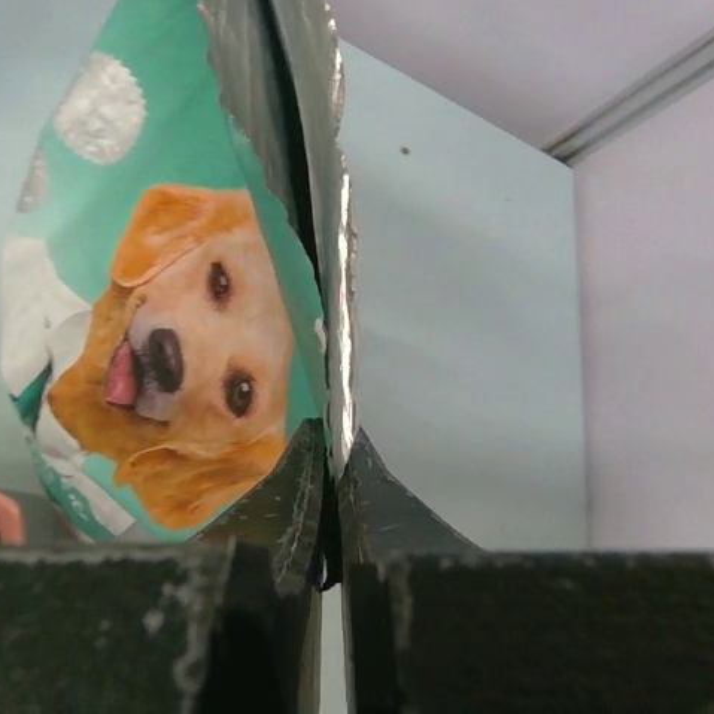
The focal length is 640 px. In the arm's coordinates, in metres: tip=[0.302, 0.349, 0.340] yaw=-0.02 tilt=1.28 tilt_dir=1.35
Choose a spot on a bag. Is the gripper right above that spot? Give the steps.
Bag: pixel (163, 348)
Where the gripper would land: (225, 468)
Offset right in the picture ≈ -0.018 m
Offset up in the picture ≈ 0.042 m
Picture right, in the arm's axes = (cos(yaw), sin(yaw)) = (cos(-0.02), sin(-0.02)) = (1.000, -0.020)
Picture up, in the arm's axes = (-sin(yaw), cos(yaw)) = (0.020, 1.000)
Move = offset right * picture right + offset up * picture up = -0.018 * (1.000, -0.020) + 0.042 * (0.020, 1.000) = (-0.017, 0.042) m
New position = tip + move = (0.302, 0.349) + (-0.017, 0.042) = (0.285, 0.391) m
Length of the move = sqrt((-0.017)^2 + 0.042^2) = 0.045 m
Lined up (within 0.02 m)? 0.045 >= 0.02, so no
